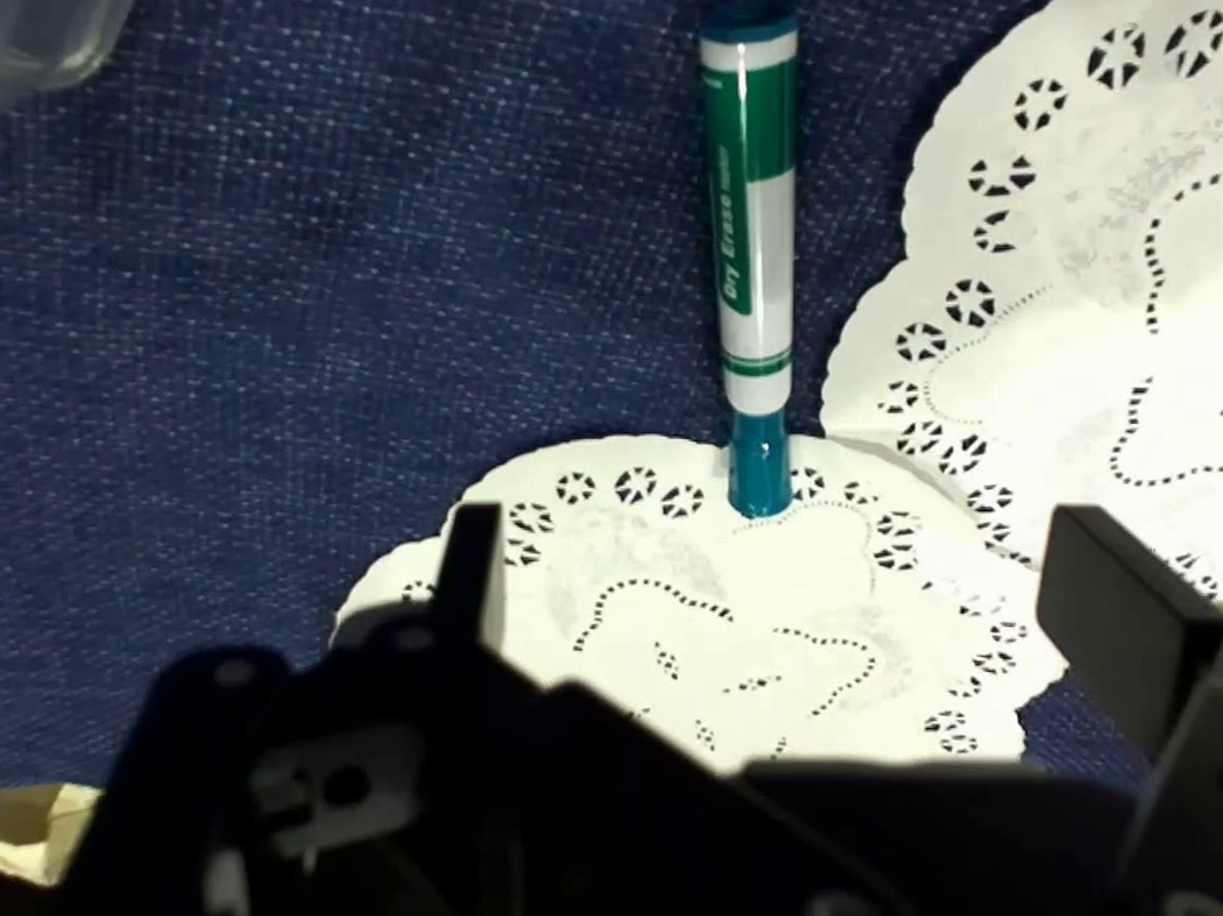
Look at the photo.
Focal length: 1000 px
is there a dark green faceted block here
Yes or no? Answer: No
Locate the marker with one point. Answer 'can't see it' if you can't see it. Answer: (758, 262)
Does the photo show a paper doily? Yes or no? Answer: Yes
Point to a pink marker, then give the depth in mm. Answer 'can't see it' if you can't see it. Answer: can't see it
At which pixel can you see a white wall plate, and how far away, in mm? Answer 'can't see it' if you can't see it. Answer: can't see it
